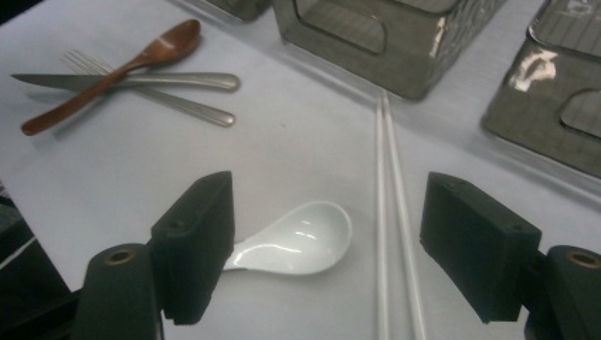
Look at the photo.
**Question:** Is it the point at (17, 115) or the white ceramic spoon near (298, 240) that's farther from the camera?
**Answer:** The point at (17, 115)

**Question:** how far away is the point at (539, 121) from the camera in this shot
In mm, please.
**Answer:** 183 mm

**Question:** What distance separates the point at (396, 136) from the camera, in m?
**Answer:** 0.227 m

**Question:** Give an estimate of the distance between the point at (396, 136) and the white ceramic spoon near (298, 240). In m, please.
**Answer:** 0.105 m

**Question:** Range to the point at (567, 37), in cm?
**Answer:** 15.9 cm

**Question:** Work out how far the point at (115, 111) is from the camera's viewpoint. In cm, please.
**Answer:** 28.3 cm

